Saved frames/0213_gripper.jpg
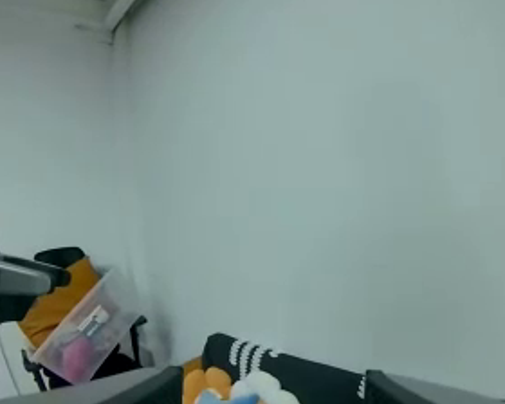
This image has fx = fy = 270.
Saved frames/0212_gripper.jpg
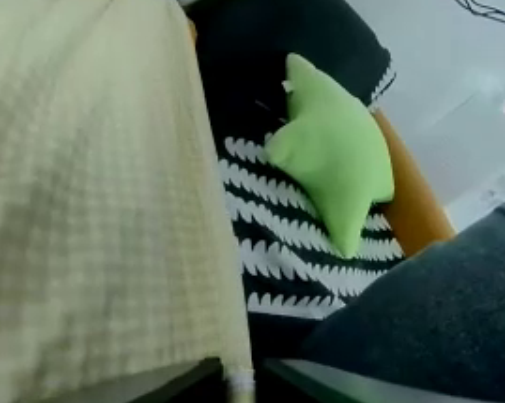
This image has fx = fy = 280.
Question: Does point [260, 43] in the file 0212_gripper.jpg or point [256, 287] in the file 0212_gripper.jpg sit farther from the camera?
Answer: point [260, 43] in the file 0212_gripper.jpg

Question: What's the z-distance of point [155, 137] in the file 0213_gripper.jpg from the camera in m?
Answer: roughly 1.60 m

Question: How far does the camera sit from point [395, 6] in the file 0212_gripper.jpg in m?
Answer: roughly 0.57 m

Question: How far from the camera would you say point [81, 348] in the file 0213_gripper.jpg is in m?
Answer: roughly 1.09 m

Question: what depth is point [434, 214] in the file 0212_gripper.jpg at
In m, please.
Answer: roughly 0.56 m

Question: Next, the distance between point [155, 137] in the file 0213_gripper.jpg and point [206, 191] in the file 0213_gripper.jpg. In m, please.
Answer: roughly 0.59 m

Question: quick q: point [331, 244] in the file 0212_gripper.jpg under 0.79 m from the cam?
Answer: yes

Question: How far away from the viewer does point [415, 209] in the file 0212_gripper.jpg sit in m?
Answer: roughly 0.58 m

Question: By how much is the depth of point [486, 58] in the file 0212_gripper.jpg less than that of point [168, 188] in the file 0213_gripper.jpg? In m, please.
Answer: 0.79 m

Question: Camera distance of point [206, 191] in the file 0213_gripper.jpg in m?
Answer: roughly 1.28 m

